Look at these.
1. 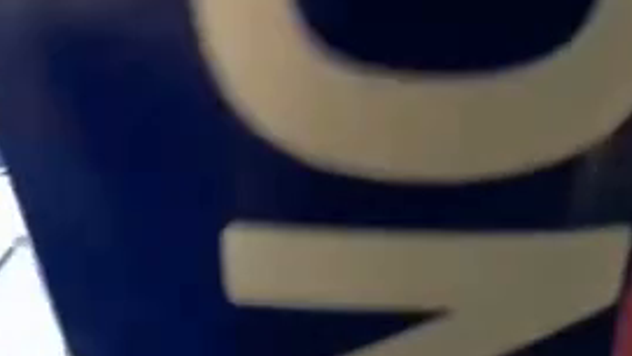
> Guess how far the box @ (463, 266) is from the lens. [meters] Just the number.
0.047
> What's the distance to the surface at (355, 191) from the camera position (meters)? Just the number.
0.045
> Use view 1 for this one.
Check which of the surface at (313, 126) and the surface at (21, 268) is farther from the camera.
surface at (21, 268)
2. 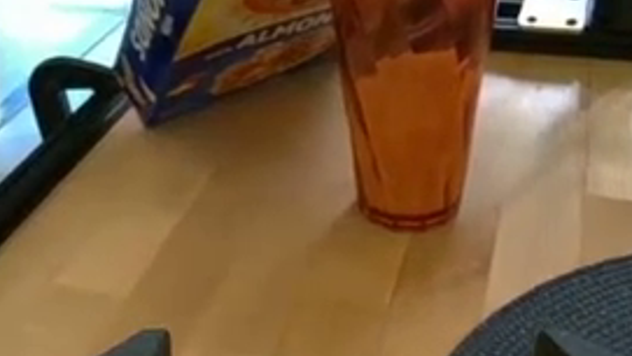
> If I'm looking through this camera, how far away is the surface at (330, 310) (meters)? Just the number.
0.391
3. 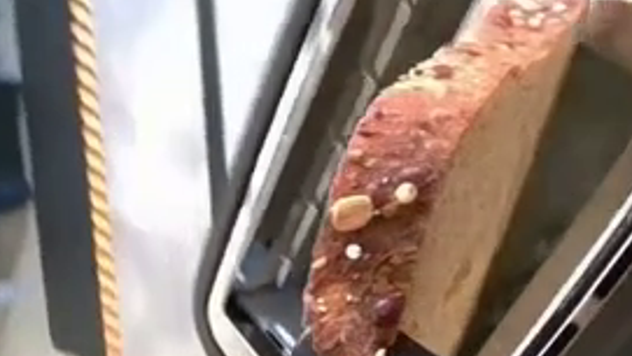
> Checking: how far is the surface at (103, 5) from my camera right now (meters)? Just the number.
2.215
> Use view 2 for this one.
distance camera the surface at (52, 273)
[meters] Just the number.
0.426
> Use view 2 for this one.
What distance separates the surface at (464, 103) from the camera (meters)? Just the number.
0.405
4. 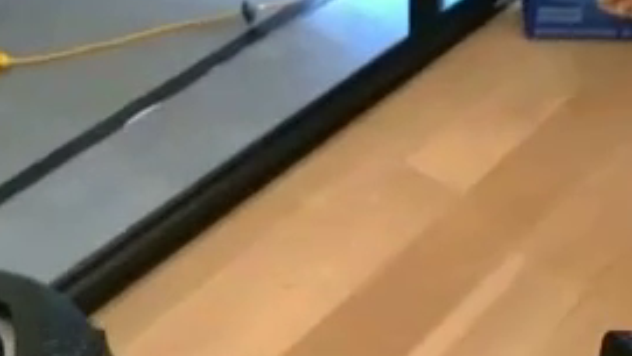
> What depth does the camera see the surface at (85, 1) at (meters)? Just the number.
2.602
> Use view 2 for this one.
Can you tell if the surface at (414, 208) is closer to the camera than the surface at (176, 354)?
no
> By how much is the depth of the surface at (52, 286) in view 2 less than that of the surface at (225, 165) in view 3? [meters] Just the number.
1.490
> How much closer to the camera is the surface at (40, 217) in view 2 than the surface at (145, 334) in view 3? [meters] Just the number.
1.811
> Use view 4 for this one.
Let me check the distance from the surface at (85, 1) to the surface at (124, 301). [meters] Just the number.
2.398
